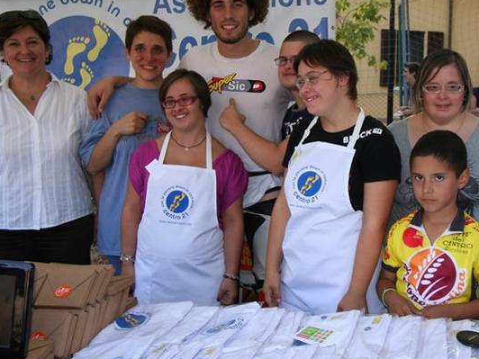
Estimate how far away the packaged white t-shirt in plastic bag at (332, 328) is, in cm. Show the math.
Endpoints: (294, 344), (361, 314)
Actual size ≈ 17.8 cm
Apparent size = √((361 − 294)² + (344 − 314)²) = 73 px
Focal length ≈ 550 px
Distance = focal length × actual size / apparent size = 550 × 17.8 / 73 = 134.1 cm
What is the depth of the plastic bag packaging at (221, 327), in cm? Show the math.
Endpoints: (190, 340), (260, 305)
Actual size ≈ 19.9 cm
Apparent size = √((260 − 190)² + (340 − 305)²) = 78 px
Distance = focal length × actual size / apparent size = 550 × 19.9 / 78 = 140.3 cm
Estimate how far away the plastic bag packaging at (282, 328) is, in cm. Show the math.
Endpoints: (262, 350), (305, 315)
Actual size ≈ 13.9 cm
Apparent size = √((305 − 262)² + (350 − 315)²) = 55 px
Distance = focal length × actual size / apparent size = 550 × 13.9 / 55 = 139.0 cm
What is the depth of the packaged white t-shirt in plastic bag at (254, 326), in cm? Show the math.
Endpoints: (223, 351), (285, 310)
Actual size ≈ 18.3 cm
Apparent size = √((285 − 223)² + (351 − 310)²) = 74 px
Distance = focal length × actual size / apparent size = 550 × 18.3 / 74 = 136.0 cm
